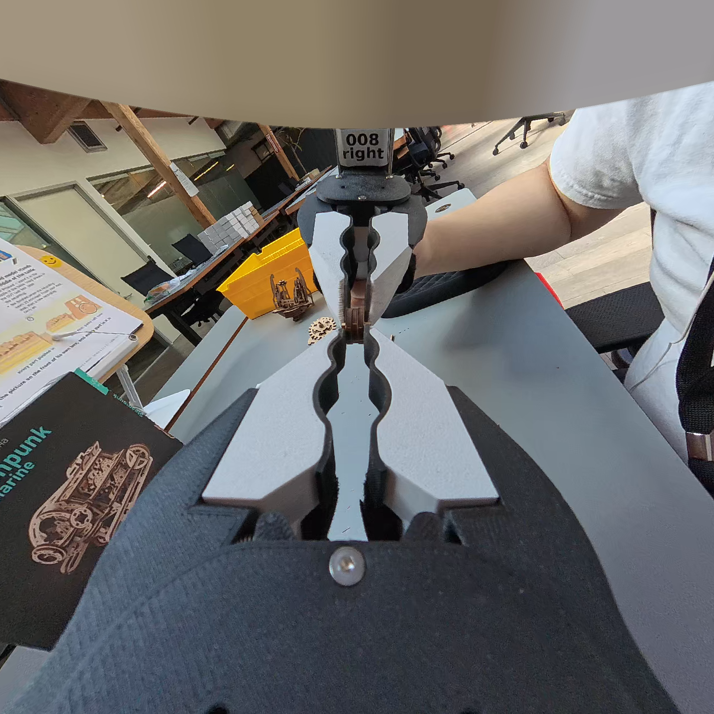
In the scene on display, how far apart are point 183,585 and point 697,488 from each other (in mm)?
224

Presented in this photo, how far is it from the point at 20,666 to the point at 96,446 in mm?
205

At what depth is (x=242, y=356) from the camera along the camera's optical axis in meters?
0.588

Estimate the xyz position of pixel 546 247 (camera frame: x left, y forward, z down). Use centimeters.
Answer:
(-22.6, 35.7, -13.0)

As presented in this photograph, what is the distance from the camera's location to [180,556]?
0.181ft

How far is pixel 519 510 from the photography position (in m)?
0.062

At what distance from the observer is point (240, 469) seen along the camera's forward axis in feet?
0.231

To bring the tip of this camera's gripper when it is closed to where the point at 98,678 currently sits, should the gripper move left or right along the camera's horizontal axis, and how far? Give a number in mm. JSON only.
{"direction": "left", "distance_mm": 33}

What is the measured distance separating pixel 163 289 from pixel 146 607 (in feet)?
9.529

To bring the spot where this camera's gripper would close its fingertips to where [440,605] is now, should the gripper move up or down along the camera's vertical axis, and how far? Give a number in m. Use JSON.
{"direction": "down", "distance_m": 0.052}

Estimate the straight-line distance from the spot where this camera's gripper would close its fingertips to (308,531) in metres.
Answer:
0.176

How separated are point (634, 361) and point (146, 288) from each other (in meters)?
3.504

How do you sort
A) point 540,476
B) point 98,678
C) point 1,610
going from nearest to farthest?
point 98,678 < point 540,476 < point 1,610

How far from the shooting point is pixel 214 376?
0.581m

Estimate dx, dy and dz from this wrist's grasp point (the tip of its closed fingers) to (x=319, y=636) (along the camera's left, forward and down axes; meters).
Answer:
(0.005, -0.110, 0.054)

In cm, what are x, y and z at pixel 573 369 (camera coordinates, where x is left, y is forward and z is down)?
(-16.6, 22.9, 1.0)

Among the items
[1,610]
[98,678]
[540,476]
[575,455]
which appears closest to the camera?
[98,678]

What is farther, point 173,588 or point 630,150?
point 630,150

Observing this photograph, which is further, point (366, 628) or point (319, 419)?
point (319, 419)

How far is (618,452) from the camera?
17.6 centimetres

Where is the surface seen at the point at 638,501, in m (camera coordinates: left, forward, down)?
(-0.147, 0.156, 0.075)

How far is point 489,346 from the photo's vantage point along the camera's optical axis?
28.8 centimetres

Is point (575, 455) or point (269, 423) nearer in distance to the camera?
point (269, 423)

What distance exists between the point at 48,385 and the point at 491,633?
16.22 inches

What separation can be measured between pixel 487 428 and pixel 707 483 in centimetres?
18.9

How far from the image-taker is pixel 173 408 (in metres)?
0.555

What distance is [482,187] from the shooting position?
2.885 metres
